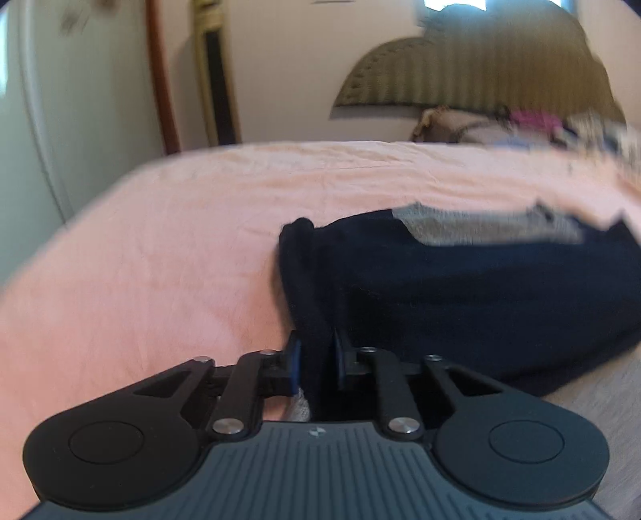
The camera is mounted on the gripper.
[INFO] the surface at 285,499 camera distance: 39 millimeters
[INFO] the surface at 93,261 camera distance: 229 millimeters
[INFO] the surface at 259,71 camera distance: 1005 millimeters
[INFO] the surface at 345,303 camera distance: 160 millimeters
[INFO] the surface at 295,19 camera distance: 886 millimeters
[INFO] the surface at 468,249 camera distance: 203 millimeters
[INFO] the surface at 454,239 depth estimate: 218 millimeters
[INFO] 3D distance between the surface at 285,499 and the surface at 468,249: 208 millimeters
